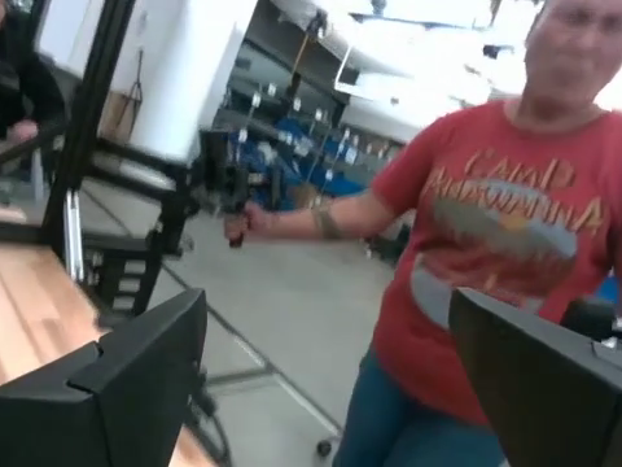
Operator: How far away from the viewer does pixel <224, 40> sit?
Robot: 3.98 m.
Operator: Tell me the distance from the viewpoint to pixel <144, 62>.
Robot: 4.11 m.
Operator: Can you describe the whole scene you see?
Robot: You are looking into a large, bright indoor workspace, with your dark gripper fingers at the bottom corners of the view. A person in a printed red top and blue jeans stands on the right, reaching out to hold a black device near a black frame. A wooden surface is on the left, part of another person shows at the left edge, and the background is blurry and cluttered.
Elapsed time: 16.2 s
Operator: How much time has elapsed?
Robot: 16.2 s
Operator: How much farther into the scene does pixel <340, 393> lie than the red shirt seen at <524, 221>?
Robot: 1.97 m.
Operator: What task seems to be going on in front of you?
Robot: Someone handling robot equipment
